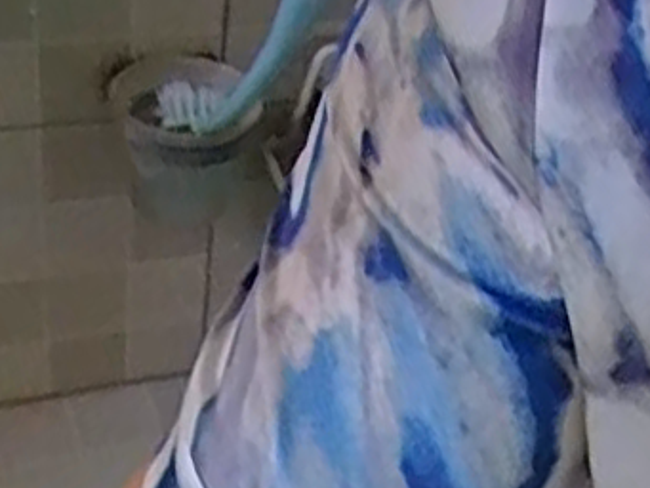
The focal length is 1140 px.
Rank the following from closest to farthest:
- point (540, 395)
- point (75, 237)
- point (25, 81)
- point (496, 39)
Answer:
point (496, 39)
point (540, 395)
point (25, 81)
point (75, 237)

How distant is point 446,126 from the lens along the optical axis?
21.8 cm

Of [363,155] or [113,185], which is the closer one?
[363,155]

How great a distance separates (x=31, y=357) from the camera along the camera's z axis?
0.996m

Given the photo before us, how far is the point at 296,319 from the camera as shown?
0.760ft

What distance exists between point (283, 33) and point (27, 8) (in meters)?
0.259

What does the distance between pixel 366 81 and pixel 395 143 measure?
0.057 ft

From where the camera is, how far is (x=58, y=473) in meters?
0.987

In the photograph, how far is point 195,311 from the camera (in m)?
1.028

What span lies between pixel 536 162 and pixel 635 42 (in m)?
0.027

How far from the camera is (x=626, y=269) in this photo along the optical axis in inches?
8.29

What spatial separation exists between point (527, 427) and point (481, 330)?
0.024 m

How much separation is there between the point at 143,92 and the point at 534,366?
637mm

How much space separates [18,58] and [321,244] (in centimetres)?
63.8

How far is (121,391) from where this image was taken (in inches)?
40.95

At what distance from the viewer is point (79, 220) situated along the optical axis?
91.5 centimetres

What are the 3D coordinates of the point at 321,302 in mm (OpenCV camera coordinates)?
(-1, 12, 230)

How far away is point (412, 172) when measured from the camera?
0.729ft

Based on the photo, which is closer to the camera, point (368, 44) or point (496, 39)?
point (496, 39)

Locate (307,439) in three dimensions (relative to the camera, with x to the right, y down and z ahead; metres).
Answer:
(-0.003, 0.038, 0.223)

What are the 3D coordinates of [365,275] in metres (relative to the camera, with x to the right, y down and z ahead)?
(0.008, 0.006, 0.225)

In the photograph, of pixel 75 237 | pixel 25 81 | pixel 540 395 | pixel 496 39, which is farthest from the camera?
pixel 75 237

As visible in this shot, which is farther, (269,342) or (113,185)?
(113,185)
